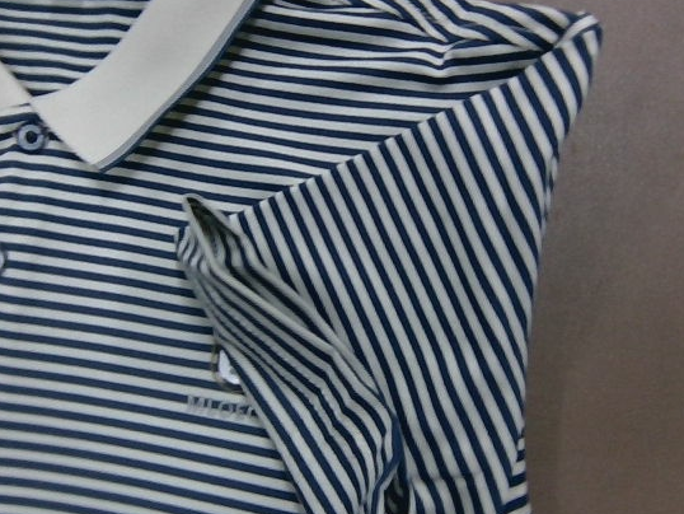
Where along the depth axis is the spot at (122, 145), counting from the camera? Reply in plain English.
Measured from the camera, the spot at (122, 145) is 214 mm away.
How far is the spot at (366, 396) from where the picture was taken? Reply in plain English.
The spot at (366, 396) sits 189 mm from the camera.
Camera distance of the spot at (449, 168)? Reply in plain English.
The camera depth at the spot at (449, 168) is 194 mm.
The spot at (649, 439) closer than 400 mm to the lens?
Yes.
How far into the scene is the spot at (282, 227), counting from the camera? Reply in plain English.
The estimated depth of the spot at (282, 227) from the camera is 206 mm.
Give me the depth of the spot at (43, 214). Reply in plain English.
The distance from the camera to the spot at (43, 214) is 218 mm.
